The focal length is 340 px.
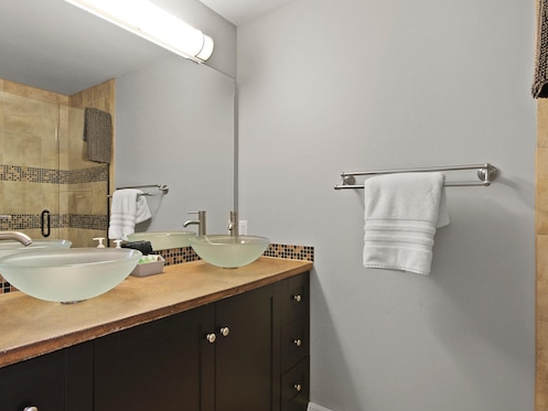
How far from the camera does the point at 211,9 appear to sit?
1888 mm

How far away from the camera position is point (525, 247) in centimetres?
127

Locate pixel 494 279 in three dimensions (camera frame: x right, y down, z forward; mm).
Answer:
(836, 281, 1329)

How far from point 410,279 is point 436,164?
50 cm

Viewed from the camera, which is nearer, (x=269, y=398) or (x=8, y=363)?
(x=8, y=363)

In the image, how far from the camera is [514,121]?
1.29 metres

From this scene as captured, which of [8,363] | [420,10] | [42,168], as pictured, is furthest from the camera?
[420,10]

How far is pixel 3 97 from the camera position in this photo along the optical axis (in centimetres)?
113

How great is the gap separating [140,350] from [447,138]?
1370 millimetres

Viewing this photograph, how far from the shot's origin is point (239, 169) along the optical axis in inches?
79.9

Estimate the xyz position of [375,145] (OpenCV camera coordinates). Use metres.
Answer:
(0.46, -0.27, 1.58)

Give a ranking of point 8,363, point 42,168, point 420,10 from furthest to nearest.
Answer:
point 420,10
point 42,168
point 8,363

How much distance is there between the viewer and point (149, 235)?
5.35 feet

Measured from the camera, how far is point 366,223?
4.72 ft

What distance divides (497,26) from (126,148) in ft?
5.22

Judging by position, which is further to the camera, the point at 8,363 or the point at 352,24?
the point at 352,24

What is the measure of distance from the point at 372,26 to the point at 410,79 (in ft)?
1.08

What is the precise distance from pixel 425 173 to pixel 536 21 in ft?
2.09

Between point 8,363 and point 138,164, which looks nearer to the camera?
point 8,363

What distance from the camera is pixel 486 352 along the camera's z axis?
1.34 metres

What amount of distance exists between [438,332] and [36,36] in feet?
6.39

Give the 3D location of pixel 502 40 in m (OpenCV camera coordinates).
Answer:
(0.86, -0.62, 1.31)

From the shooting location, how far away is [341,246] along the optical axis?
167cm
